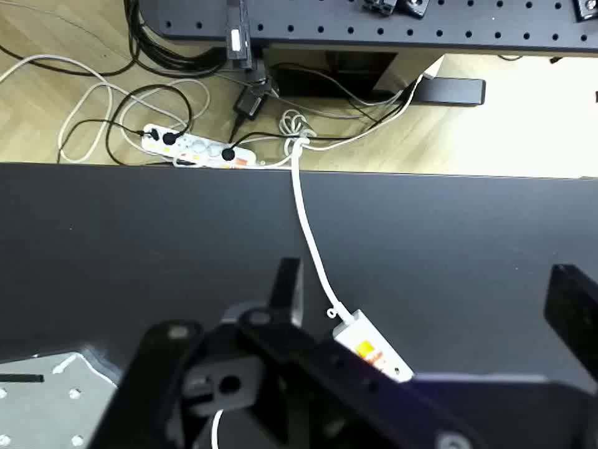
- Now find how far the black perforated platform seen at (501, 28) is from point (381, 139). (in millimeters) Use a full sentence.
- Taking depth into account, point (381, 139) and the black perforated platform seen at (501, 28) are 930 mm apart.
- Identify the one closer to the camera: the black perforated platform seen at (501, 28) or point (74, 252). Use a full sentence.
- Out of the black perforated platform seen at (501, 28) and point (74, 252), closest to the camera is the black perforated platform seen at (501, 28).
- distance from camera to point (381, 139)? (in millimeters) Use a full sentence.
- From where the picture was taken, point (381, 139) is about 1493 mm away.
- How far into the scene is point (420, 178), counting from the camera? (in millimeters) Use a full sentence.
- From the viewpoint of this photo, point (420, 178) is 611 mm away.
